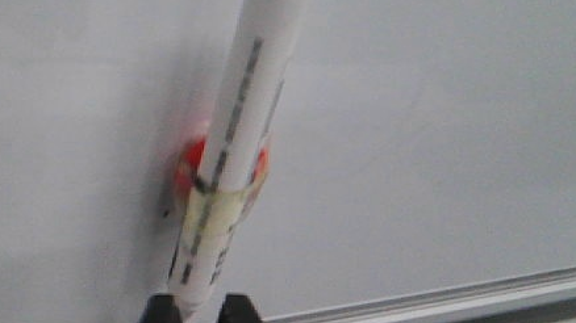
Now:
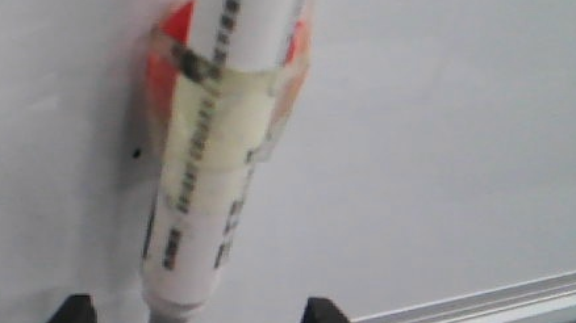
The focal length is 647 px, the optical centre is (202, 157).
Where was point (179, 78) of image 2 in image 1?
[193, 189]
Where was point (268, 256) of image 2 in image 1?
[246, 272]
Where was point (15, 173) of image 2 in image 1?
[95, 226]
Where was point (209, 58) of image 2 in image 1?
[209, 184]
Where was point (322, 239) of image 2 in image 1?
[282, 262]
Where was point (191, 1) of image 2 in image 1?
[203, 141]
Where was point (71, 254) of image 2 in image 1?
[123, 270]
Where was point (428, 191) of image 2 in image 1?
[354, 232]
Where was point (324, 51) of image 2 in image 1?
[281, 156]
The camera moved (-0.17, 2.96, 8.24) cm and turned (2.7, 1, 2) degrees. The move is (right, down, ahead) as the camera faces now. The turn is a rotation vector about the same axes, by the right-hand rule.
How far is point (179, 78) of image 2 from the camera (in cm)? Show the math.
Match in image 1: (193, 189)
Lens distortion: small
Without the rotation = (193, 189) rotated by (-2.7, -1, -2) degrees = (183, 220)
Shift in y = 220 - 78 = 142 px
Pixels from centre = 220 - 157 = 63 px
Depth = (focal length · move down - pixels from centre · move ahead) / shift = (647 · 2.96 - 63 · 8.24) / 142 = (1915.12 - 519.12) / 142 = 1396 / 142 = 9.8 cm
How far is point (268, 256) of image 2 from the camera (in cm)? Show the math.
Match in image 1: (246, 272)
Lens distortion: small
Without the rotation = (246, 272) rotated by (-2.7, -1, -2) degrees = (240, 302)
Shift in y = 302 - 256 = 46 px
Pixels from centre = 302 - 157 = 145 px
Depth = (focal length · move down - pixels from centre · move ahead) / shift = (647 · 2.96 - 145 · 8.24) / 46 = (1915.12 - 1194.8) / 46 = 720.32 / 46 = 15.7 cm
